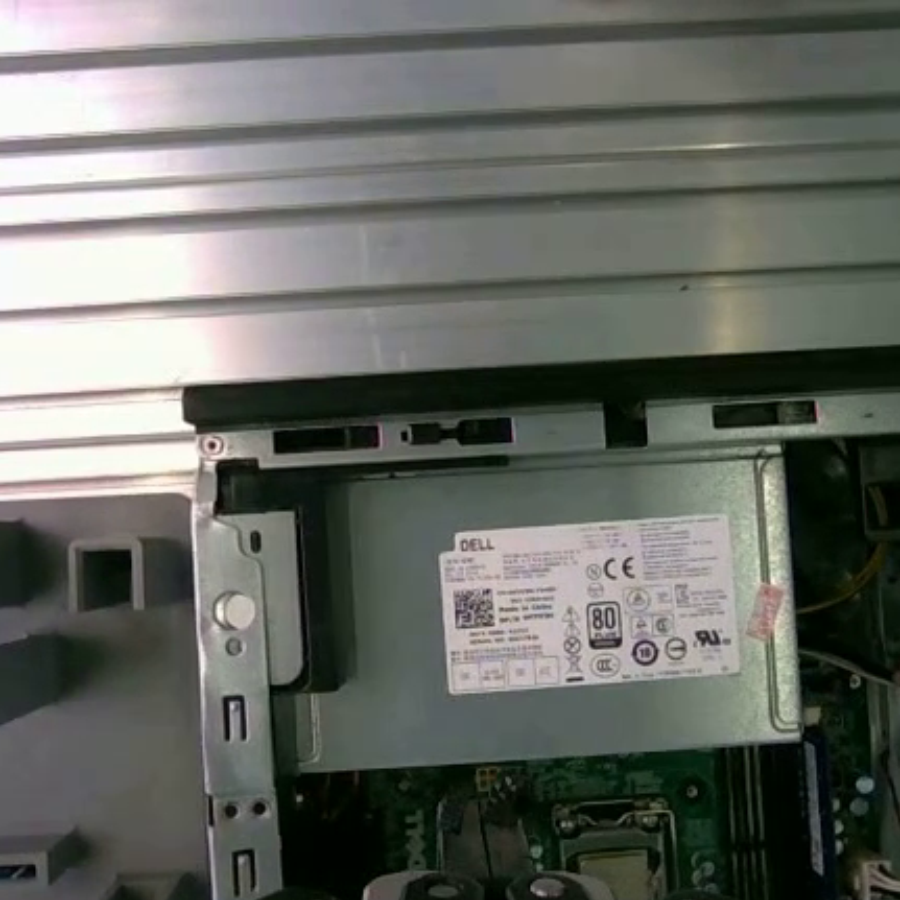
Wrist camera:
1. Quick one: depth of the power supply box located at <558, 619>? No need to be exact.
22 cm.
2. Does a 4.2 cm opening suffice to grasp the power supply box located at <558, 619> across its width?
No.
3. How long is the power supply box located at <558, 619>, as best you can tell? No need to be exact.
14 cm.
